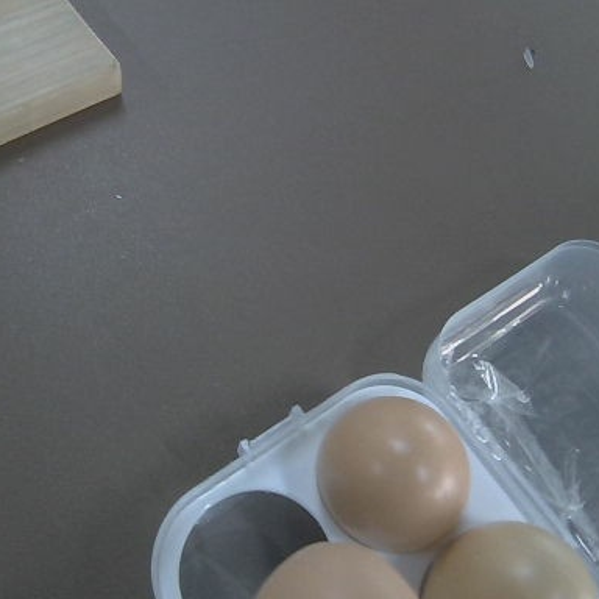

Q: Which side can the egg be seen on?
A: Right.
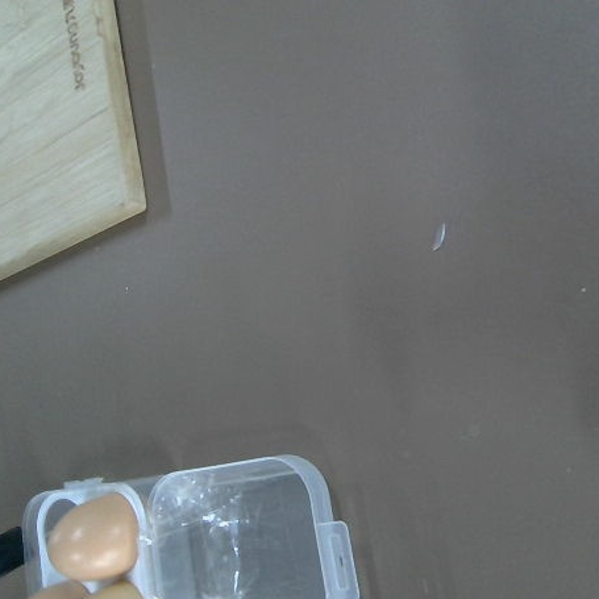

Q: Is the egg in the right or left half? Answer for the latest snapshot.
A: Left.
